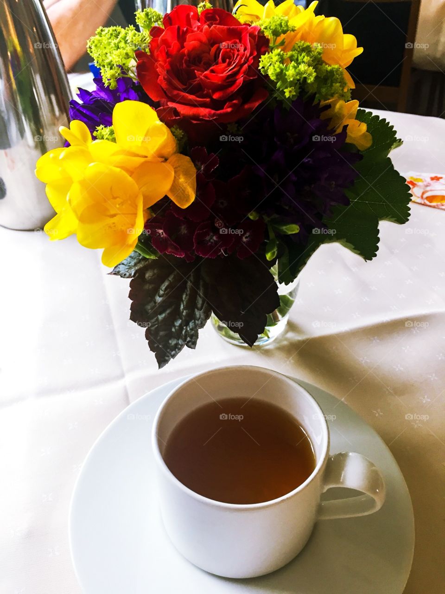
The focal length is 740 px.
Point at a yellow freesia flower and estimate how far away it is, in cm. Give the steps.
Location: (114, 180)
Edges: (47, 233), (172, 135)
Size in the image = √((172 − 47)² + (233 − 135)²) = 159 px
Physical size ≈ 6.8 cm
Depth = focal length × physical size / size in the image = 740 × 6.8 / 159 = 31.6 cm
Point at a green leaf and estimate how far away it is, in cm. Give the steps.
Location: (362, 205)
Edges: (286, 284), (400, 141)
Size in the image = √((400 − 286)² + (284 − 141)²) = 183 px
Physical size ≈ 9.5 cm
Depth = focal length × physical size / size in the image = 740 × 9.5 / 183 = 38.4 cm
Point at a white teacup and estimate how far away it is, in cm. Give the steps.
Location: (266, 520)
Edges: (155, 453), (371, 513)
Size in the image = √((371 − 155)² + (513 − 453)²) = 224 px
Physical size ≈ 9.8 cm
Depth = focal length × physical size / size in the image = 740 × 9.8 / 224 = 32.4 cm
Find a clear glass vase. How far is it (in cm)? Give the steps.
Location: (272, 318)
Edges: (227, 341), (297, 292)
Size in the image = √((297 − 227)² + (341 − 292)²) = 85 px
Physical size ≈ 5.4 cm
Depth = focal length × physical size / size in the image = 740 × 5.4 / 85 = 47.0 cm
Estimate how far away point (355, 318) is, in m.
0.49
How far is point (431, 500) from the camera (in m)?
0.37
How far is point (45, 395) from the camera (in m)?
0.44
